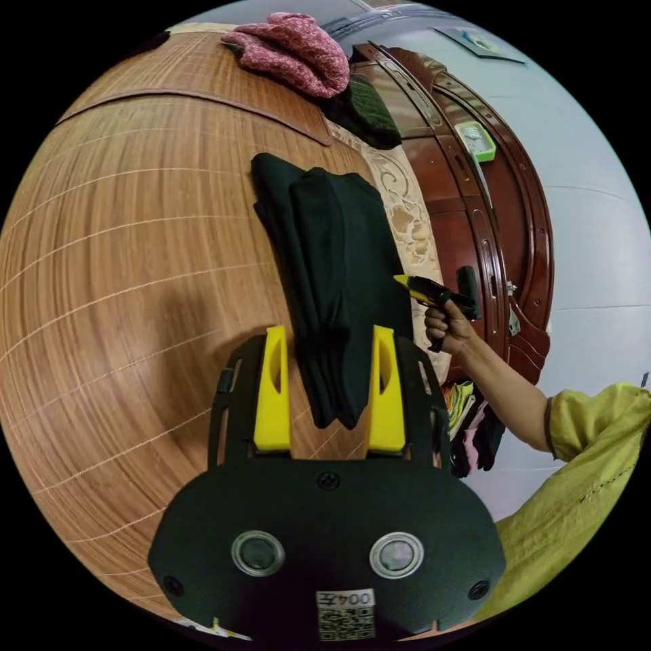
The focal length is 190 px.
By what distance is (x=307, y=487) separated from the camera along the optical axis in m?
0.044

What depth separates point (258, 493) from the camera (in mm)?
41
